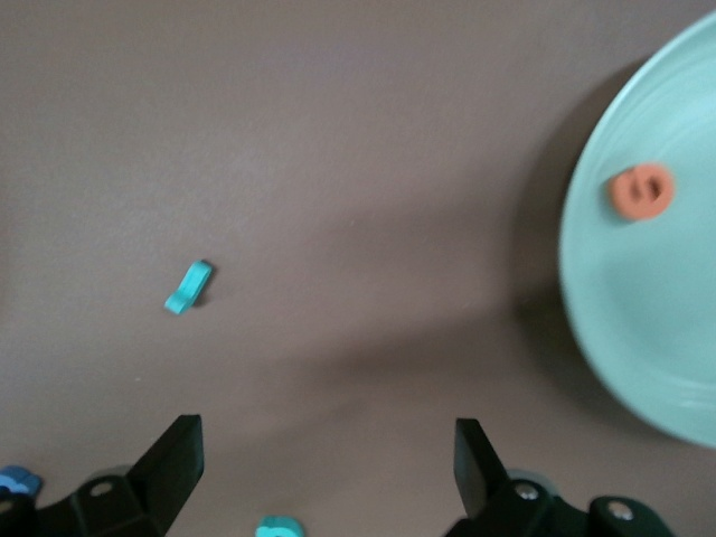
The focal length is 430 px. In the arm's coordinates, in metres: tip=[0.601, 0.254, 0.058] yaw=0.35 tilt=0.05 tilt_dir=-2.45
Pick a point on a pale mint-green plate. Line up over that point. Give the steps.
Pale mint-green plate: at (640, 279)
Where the gripper would land: (344, 369)
Gap right in the image ≈ 0.143 m
Gap up in the image ≈ 0.049 m
Image right, in the arm's axes = (cos(yaw), sin(yaw)) = (cos(0.35), sin(0.35)) = (0.939, 0.343)
Image up, in the arm's axes = (-sin(yaw), cos(yaw)) = (-0.343, 0.939)
Move = gap right * image right + gap up * image up = 0.143 * (0.939, 0.343) + 0.049 * (-0.343, 0.939) = (0.117, 0.095) m
New position = tip + move = (0.601, 0.254) + (0.117, 0.095) = (0.718, 0.349) m
Distance to move = sqrt(0.117^2 + 0.095^2) = 0.151 m
Lined up before moving (within 0.02 m)? 0.151 >= 0.02, so no
